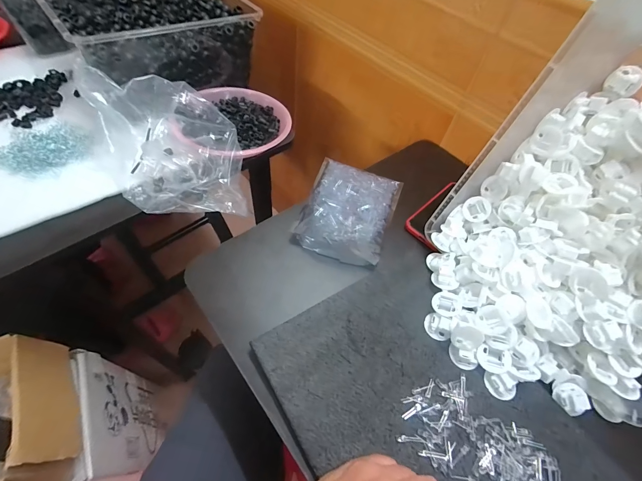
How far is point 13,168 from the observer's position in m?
0.447

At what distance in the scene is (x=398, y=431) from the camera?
0.992 ft

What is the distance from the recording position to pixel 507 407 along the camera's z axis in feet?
1.055

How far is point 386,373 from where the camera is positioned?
334 millimetres

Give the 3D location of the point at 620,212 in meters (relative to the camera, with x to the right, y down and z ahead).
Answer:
(0.326, -0.030, 0.338)

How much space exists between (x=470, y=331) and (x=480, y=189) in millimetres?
188

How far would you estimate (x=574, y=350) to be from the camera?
348 mm

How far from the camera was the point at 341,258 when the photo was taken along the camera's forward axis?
419 millimetres

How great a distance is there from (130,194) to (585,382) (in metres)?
0.611

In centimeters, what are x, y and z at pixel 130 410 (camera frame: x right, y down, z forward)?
(-41.6, 37.2, 67.7)

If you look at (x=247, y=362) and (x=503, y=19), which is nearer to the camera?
(x=247, y=362)

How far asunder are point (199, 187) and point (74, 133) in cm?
25.2

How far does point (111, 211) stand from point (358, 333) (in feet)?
1.240

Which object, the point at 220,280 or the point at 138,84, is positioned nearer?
the point at 220,280

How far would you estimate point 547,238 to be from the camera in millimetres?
351

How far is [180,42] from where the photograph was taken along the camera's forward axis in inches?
21.10

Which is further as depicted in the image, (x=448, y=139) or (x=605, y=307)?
(x=448, y=139)

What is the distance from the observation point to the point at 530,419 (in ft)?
1.040

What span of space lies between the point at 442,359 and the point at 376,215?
20.9cm

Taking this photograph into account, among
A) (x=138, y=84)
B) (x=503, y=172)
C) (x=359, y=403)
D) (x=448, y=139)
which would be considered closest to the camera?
(x=359, y=403)

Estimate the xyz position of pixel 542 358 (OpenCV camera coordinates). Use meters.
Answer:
(0.245, 0.131, 0.343)

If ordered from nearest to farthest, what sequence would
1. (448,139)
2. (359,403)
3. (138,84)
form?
(359,403)
(138,84)
(448,139)

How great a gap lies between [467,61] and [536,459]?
0.525 metres
